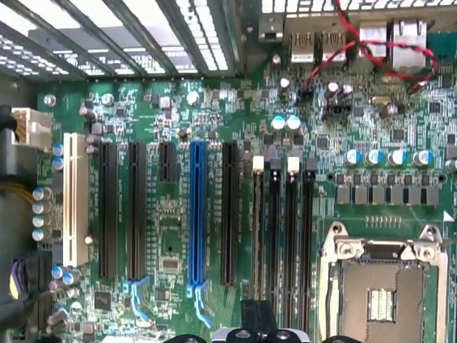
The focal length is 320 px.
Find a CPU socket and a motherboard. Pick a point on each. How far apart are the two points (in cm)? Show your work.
CPU socket: pixel (372, 279), depth ~ 19.7 cm
Motherboard: pixel (205, 194), depth ~ 20.6 cm
Gap in the image plane ~ 11.7 cm
Depth gap = 20.6 - 19.7 = 0.9 cm
Total distance = sqrt(gap in the image plane**2 + depth gap**2) = sqrt(11.7**2 + 0.9**2) = 11.7 cm
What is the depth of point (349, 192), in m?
0.195
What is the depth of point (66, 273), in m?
0.212
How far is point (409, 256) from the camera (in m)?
0.195
